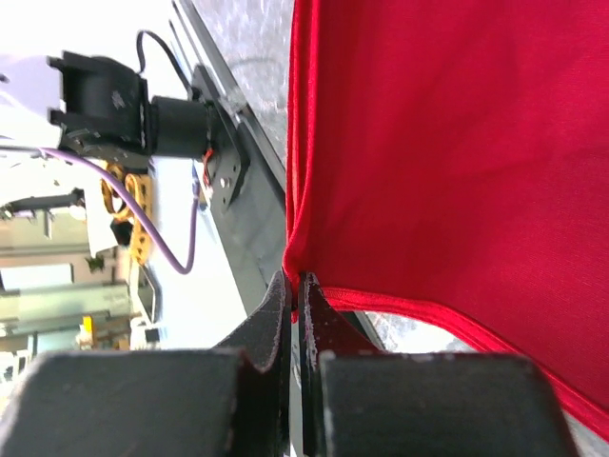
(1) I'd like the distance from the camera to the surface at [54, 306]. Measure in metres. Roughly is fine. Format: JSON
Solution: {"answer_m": 5.08}
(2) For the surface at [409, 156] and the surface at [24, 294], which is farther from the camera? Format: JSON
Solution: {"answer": "surface at [24, 294]"}
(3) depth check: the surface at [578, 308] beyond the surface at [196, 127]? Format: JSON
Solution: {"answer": false}
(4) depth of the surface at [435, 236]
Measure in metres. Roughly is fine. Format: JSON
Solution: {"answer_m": 0.17}
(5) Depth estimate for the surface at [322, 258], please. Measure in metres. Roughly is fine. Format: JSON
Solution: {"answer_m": 0.16}
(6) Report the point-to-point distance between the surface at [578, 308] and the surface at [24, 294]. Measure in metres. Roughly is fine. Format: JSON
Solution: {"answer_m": 6.24}
